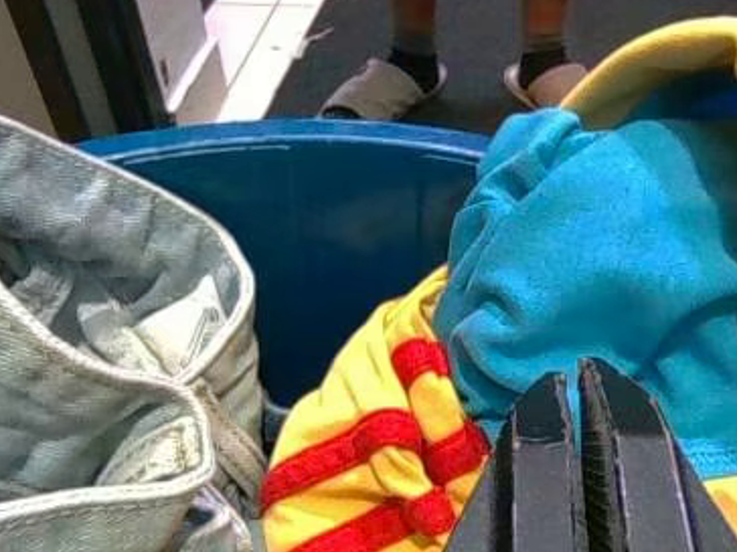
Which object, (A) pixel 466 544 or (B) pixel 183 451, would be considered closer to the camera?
(A) pixel 466 544

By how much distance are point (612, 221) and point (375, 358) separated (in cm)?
8.0

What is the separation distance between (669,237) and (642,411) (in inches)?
4.54

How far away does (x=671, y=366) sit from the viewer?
200mm

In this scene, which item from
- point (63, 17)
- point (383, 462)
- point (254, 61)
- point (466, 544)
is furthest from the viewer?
point (254, 61)

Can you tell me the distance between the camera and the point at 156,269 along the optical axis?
255 millimetres

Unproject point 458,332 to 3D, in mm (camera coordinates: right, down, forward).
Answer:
(24, 15, 221)

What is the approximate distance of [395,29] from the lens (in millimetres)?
1259

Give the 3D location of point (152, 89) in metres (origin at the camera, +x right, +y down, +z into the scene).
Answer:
(-0.278, -0.242, 1.127)

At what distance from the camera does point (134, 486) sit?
0.17 m

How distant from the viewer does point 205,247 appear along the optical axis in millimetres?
257

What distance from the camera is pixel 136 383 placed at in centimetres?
18.3

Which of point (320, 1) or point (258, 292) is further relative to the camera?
point (320, 1)

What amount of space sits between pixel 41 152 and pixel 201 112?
1.08m

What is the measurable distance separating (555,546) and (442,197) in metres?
0.19

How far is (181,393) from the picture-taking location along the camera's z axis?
19.3cm

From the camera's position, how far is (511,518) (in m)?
0.08

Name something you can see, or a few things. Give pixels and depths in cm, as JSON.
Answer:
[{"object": "pale denim garment", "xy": [11, 395], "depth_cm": 17.1}, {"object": "yellow-and-blue garment", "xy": [669, 253], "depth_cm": 19.2}]
